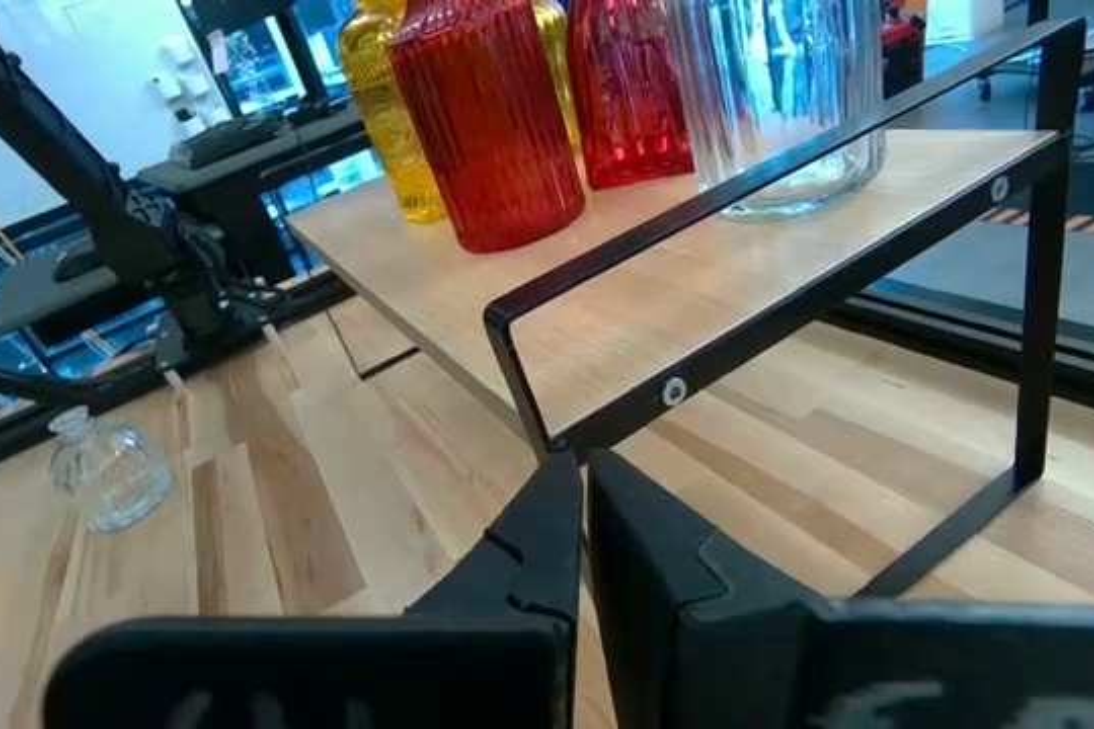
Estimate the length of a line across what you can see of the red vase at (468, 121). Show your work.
Physical span ≈ 5.8 cm
Edges: (419, 135), (556, 98)
Apparent span = √((556 − 419)² + (135 − 98)²) = 142 px
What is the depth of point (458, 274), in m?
0.268
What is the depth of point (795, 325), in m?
0.176
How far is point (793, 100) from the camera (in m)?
0.204
